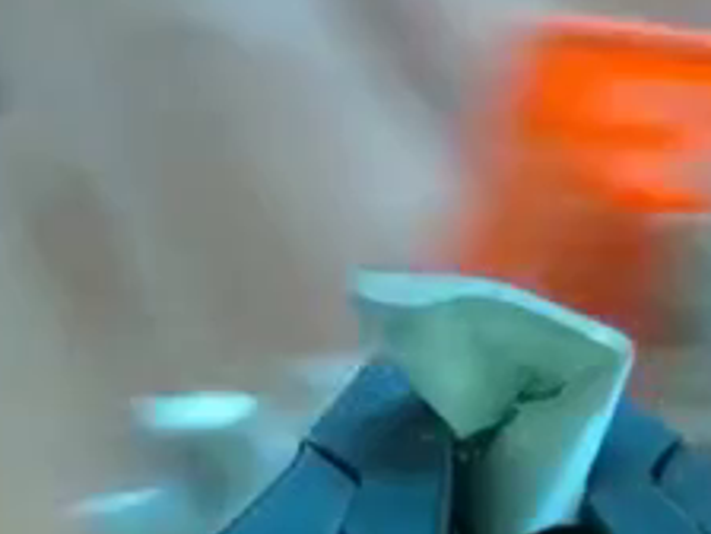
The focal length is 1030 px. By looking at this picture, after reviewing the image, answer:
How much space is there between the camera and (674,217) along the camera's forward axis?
7.37 inches

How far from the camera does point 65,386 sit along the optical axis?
0.896 feet

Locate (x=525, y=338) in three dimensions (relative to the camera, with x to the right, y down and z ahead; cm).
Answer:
(1.3, 0.5, 7.9)

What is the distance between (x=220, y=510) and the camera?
0.796 ft

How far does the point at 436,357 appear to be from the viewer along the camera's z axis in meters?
0.081

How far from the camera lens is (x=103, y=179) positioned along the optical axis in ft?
0.962

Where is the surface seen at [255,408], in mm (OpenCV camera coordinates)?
(-24, 33, 251)

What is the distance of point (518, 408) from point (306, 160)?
19.6 cm

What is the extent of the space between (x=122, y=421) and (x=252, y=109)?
0.090m

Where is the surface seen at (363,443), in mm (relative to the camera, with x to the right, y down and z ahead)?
(1, 13, 77)

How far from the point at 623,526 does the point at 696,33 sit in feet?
0.681

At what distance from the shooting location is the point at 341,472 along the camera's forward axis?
73 mm

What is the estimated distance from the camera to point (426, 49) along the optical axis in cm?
27.2

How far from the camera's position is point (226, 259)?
27.0cm

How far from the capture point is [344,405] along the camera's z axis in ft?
0.276

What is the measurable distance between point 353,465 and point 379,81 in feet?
0.688
